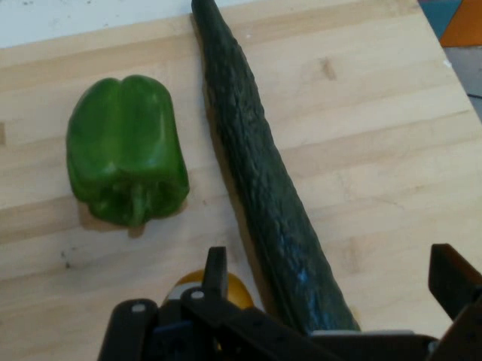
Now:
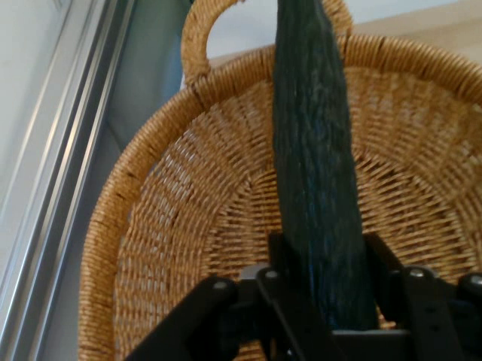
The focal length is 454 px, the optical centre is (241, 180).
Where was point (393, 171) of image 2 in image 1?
out of view
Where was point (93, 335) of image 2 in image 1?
out of view
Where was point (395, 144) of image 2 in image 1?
out of view
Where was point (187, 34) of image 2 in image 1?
out of view
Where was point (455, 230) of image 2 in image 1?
out of view
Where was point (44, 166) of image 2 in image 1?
out of view
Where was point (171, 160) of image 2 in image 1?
out of view
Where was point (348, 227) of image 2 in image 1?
moved
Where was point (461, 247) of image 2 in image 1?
out of view
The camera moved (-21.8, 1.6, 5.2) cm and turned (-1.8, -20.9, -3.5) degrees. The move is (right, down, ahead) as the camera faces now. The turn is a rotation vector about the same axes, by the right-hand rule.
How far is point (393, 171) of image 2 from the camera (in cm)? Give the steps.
Match in image 1: out of view, so can't triangulate
Depth by eye ≈ 29.7 cm
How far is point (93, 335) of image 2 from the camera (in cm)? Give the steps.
Match in image 1: out of view, so can't triangulate
Depth by eye ≈ 25.2 cm
